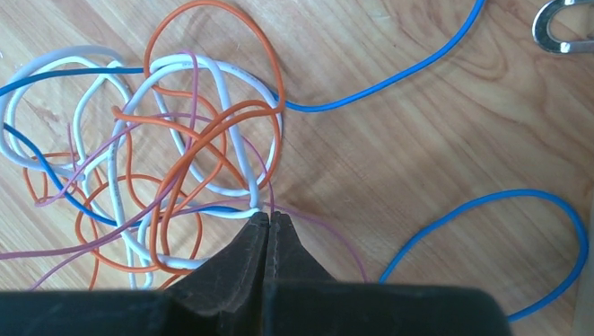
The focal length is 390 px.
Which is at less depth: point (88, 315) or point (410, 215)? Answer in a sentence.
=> Of point (88, 315) and point (410, 215), the one in front from the camera's view is point (88, 315).
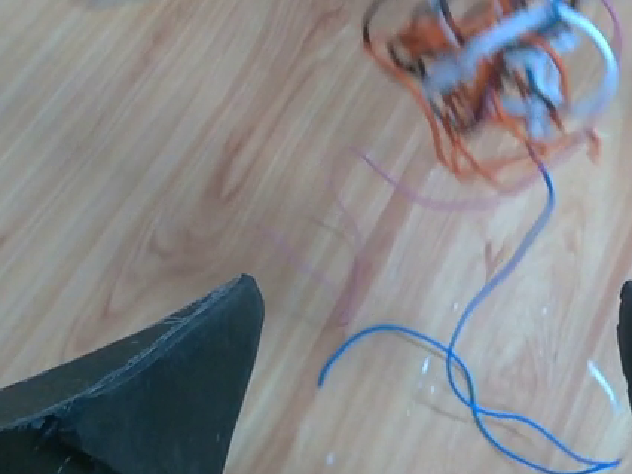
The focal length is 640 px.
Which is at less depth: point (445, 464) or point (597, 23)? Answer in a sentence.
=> Of point (445, 464) and point (597, 23), the one in front from the camera's view is point (445, 464).
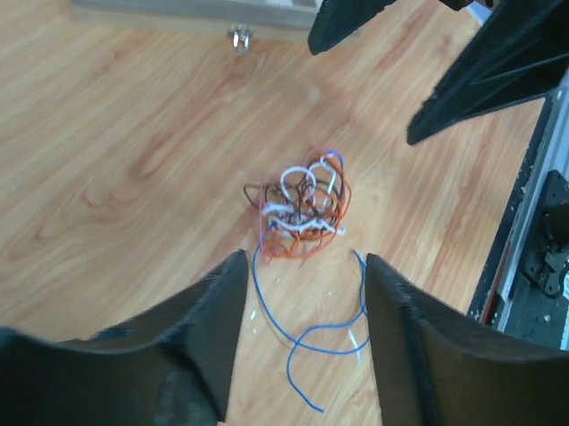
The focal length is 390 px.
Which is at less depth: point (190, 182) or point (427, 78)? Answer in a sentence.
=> Of point (190, 182) and point (427, 78), the one in front from the camera's view is point (190, 182).
